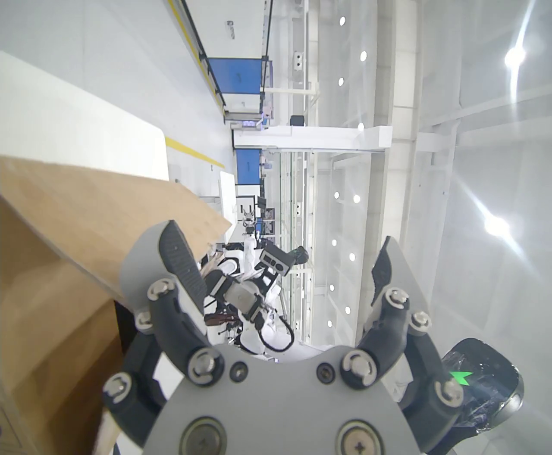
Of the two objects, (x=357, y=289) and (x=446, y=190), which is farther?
(x=357, y=289)

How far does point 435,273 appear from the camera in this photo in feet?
14.886

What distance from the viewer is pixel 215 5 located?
84.13 inches

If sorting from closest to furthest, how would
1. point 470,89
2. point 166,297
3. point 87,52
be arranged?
point 166,297, point 87,52, point 470,89

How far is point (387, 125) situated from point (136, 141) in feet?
17.557

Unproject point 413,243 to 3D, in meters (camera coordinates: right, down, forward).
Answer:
(3.262, 0.407, 5.028)

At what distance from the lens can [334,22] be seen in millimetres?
5072

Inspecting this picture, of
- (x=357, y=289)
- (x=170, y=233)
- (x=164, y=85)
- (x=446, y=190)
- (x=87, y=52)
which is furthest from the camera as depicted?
(x=357, y=289)

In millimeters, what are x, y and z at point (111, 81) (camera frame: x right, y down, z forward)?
(-1101, -946, 1243)

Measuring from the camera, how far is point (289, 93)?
5599 mm

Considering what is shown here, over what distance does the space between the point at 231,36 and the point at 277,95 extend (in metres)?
3.207

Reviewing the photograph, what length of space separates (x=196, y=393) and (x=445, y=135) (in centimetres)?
532.2

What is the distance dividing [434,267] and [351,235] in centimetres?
219.6

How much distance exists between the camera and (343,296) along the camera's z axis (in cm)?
673.4

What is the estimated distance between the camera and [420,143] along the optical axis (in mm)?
4396

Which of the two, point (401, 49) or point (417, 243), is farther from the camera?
point (417, 243)

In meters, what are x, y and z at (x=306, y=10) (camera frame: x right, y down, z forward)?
(0.605, -5.405, 4.782)

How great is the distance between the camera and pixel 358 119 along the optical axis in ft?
16.862

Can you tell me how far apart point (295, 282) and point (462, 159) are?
19.136 feet

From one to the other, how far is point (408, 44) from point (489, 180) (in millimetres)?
3169

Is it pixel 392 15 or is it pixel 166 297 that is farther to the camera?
pixel 392 15

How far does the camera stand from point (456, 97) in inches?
137.43

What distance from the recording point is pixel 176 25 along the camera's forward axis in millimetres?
2206
